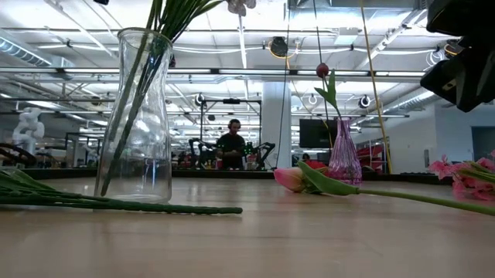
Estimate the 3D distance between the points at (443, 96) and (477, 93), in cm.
12.1
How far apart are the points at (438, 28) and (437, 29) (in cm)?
0.4
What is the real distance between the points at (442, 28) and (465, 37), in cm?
2.9
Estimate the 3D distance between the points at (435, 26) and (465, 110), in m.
0.112
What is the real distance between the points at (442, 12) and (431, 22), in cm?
1.3
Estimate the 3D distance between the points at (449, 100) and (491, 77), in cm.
12.3
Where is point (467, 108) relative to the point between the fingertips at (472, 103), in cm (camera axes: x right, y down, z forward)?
0.3, 0.4, 0.9
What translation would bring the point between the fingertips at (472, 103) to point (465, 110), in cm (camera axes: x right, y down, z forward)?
0.1, 0.5, 0.9
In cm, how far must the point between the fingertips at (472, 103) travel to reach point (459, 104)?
1.2
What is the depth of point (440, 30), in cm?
30.3
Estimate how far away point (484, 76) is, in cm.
24.3
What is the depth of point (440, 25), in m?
0.297
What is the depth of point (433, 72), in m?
0.331
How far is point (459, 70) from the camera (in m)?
0.288
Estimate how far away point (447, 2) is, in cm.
26.8
